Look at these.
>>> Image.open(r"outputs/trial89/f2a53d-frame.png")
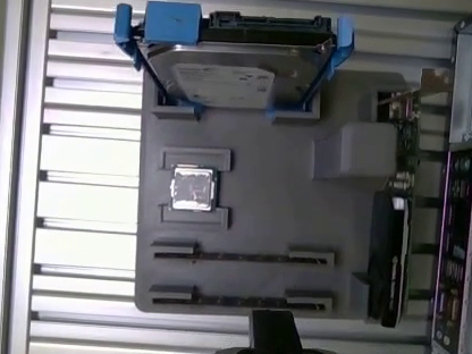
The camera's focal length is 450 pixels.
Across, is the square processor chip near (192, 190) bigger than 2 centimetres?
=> yes
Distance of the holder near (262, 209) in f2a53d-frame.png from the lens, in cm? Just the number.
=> 36.7
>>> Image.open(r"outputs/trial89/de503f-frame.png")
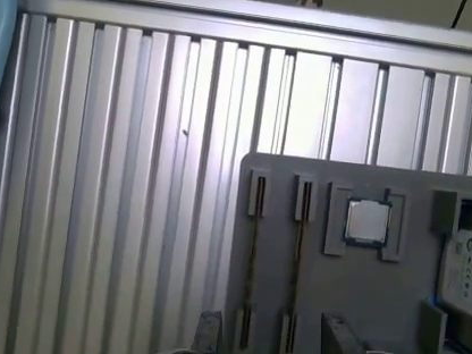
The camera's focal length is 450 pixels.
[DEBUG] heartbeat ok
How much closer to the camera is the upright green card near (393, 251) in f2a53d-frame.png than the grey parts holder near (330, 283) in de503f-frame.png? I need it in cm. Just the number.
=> 6.8
